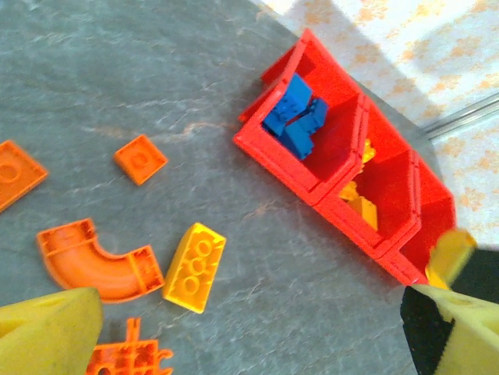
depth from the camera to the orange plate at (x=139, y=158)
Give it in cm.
Roughly 25.8cm.
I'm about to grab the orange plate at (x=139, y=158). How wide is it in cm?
Best guess: 3.4cm.
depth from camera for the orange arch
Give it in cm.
About 20.2cm from the camera.
